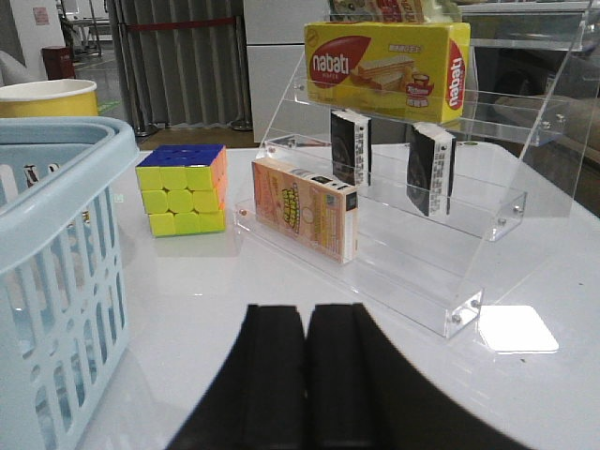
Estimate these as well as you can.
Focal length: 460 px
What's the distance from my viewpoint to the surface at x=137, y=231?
23.1 inches, roughly.
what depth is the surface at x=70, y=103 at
20.5 inches, roughly.
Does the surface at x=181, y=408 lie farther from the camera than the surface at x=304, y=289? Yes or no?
No
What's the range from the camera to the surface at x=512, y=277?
The camera is 18.4 inches from the surface at x=512, y=277.
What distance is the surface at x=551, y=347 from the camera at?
I'd say 14.8 inches.
